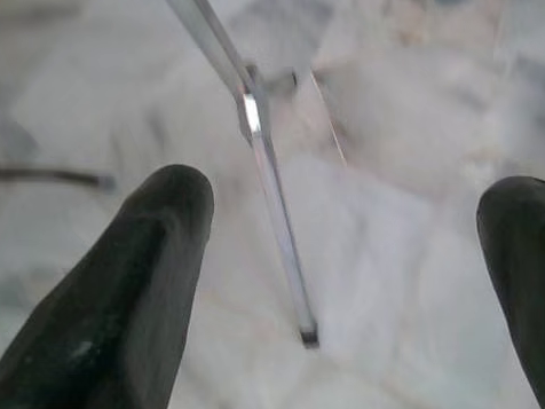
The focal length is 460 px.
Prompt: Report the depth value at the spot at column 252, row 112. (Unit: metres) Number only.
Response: 0.401

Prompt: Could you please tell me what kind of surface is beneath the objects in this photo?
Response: A pale, marble-like floor

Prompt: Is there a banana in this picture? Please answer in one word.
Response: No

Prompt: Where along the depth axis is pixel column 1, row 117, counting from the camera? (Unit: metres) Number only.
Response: 0.871

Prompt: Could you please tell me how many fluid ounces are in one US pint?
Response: There are 16 US fluid ounces in one US pint.

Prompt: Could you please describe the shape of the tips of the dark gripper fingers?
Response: The tips of the dark gripper fingers are rounded.

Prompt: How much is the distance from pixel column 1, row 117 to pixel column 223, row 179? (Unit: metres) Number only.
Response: 0.442

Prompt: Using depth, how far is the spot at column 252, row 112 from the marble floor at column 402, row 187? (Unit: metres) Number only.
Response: 0.390

